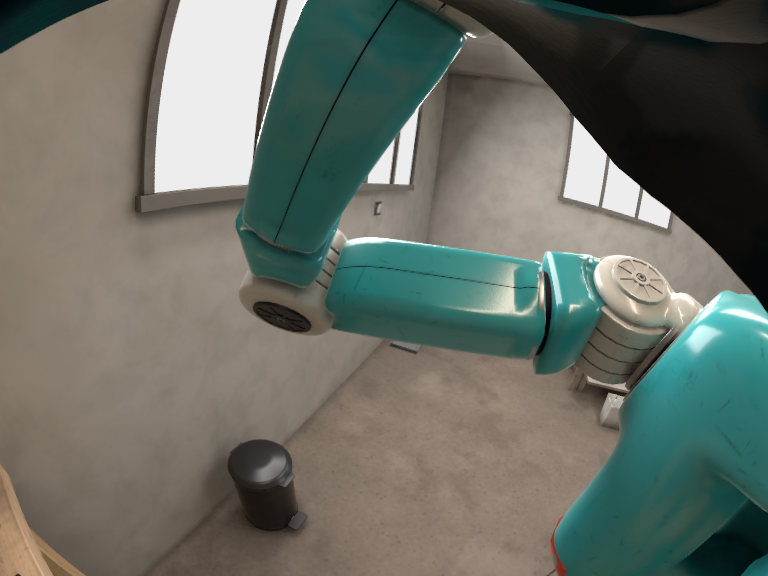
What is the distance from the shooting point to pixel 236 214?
935 millimetres

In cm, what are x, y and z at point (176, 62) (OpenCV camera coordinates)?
(-52.0, -56.5, 54.3)

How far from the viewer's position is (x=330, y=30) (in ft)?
0.276

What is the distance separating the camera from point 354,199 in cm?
164.6

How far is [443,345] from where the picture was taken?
0.910 feet

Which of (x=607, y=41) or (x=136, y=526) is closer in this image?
(x=607, y=41)

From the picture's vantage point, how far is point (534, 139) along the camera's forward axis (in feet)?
8.366

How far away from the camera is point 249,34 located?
701 mm

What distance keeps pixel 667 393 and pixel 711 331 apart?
0.162 feet

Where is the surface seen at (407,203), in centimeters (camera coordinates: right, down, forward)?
(18.4, -66.2, 245.0)

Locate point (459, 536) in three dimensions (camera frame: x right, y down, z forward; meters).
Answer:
(0.335, 1.102, 1.097)

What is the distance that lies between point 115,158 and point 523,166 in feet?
9.892

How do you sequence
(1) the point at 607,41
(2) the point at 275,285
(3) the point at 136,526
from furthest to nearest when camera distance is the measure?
(3) the point at 136,526 → (2) the point at 275,285 → (1) the point at 607,41

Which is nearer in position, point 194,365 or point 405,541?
point 194,365

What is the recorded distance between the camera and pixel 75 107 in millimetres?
365

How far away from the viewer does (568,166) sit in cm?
249.1

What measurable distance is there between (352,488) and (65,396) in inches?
49.69

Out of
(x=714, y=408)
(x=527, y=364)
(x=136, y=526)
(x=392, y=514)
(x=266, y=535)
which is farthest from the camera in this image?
(x=527, y=364)

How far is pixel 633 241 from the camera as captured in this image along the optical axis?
2.411 metres

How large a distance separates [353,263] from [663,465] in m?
0.284

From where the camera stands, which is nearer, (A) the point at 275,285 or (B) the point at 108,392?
(A) the point at 275,285

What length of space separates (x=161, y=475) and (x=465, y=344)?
113.7 cm

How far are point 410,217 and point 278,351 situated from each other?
1.678 meters
